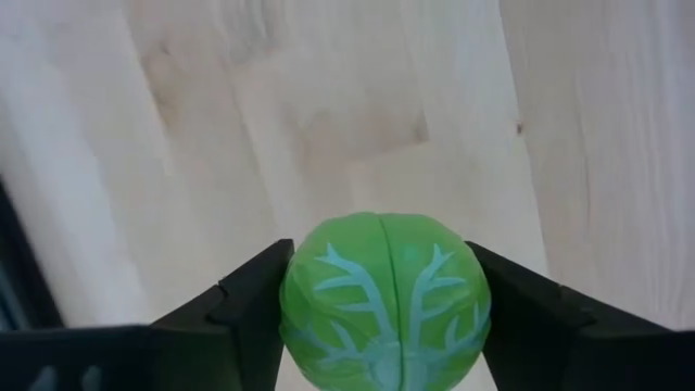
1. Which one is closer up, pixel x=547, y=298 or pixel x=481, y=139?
Pixel x=547, y=298
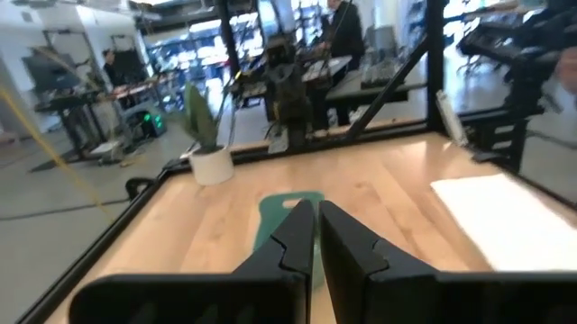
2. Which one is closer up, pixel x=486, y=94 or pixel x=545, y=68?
Pixel x=545, y=68
